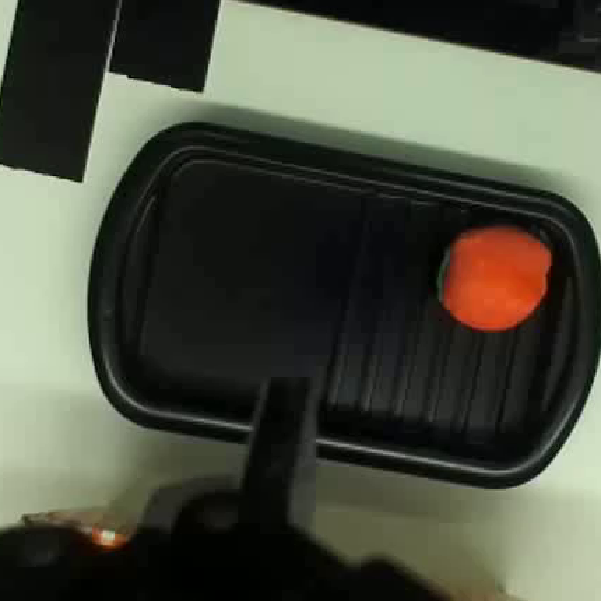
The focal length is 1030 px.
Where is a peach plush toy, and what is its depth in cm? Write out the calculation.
Pixel: (496, 278)
Opposite edges: (487, 331), (505, 225)
Size in the image = √((505 - 487)² + (331 - 225)²) = 108 px
Physical size ≈ 5.3 cm
Distance = focal length · physical size / size in the image = 1030 · 5.3 / 108 = 50.5 cm
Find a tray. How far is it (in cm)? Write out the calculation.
Pixel: (243, 278)
Opposite edges: (92, 260), (599, 350)
Size in the image = √((599 - 92)² + (350 - 260)²) = 515 px
Physical size ≈ 25.9 cm
Distance = focal length · physical size / size in the image = 1030 · 25.9 / 515 = 51.8 cm
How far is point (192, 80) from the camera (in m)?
0.53
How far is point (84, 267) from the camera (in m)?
0.54
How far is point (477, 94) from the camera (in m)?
0.54
